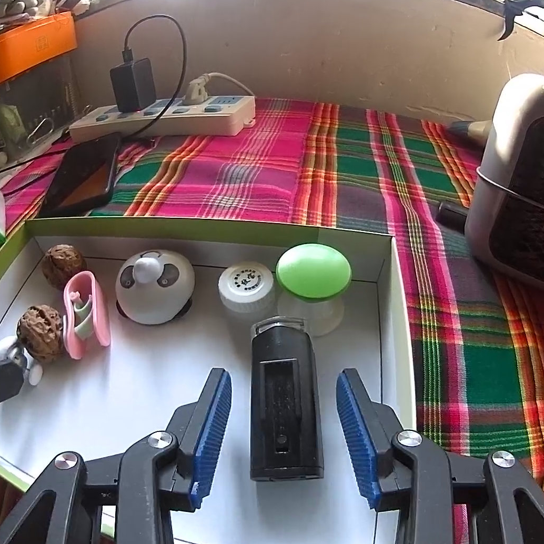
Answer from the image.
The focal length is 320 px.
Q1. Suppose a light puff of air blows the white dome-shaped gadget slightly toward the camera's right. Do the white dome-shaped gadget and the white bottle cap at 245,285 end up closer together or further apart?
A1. closer together

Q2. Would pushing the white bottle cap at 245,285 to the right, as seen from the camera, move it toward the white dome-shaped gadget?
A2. no

